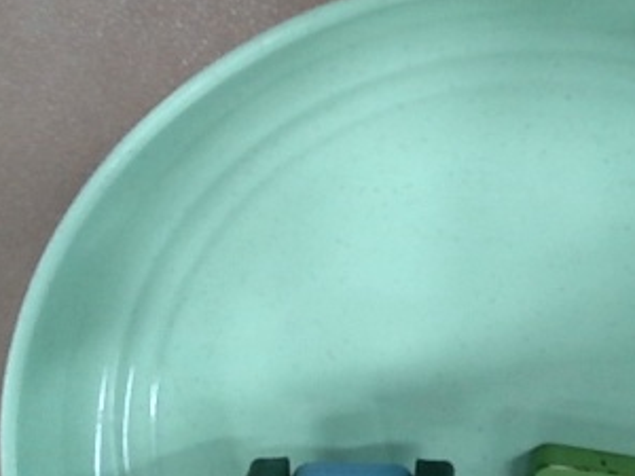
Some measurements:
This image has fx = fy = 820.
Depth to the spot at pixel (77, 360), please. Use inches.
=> It's about 6.5 inches away.
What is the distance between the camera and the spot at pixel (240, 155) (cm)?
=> It's 15.4 centimeters away.
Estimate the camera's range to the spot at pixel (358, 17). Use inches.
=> About 5.0 inches from the camera.
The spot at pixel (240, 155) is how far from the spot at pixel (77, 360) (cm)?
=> 5.2 centimeters or so.
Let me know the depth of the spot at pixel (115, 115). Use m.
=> Approximately 0.167 meters.
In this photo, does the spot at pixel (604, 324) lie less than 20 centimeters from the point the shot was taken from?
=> yes
